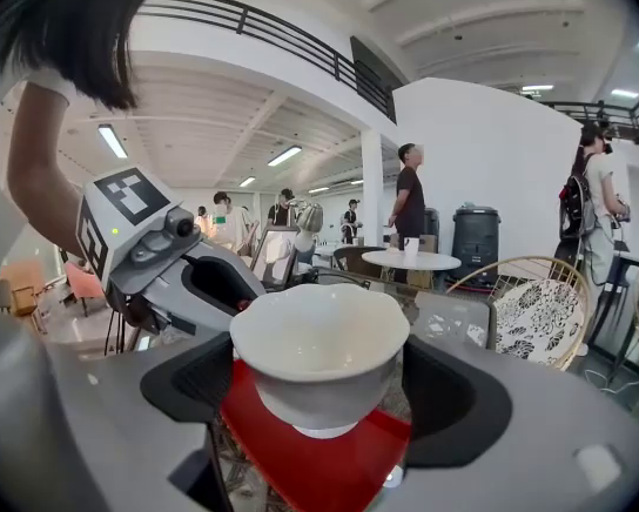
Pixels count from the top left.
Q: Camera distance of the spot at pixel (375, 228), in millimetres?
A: 2517 millimetres.
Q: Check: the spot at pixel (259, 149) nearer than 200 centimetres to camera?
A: No.
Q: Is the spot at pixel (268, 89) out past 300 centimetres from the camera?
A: No.
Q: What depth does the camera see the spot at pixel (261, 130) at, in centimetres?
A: 247 centimetres.
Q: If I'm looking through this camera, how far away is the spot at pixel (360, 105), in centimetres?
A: 214 centimetres.
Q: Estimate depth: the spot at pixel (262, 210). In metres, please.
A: 6.25 metres.
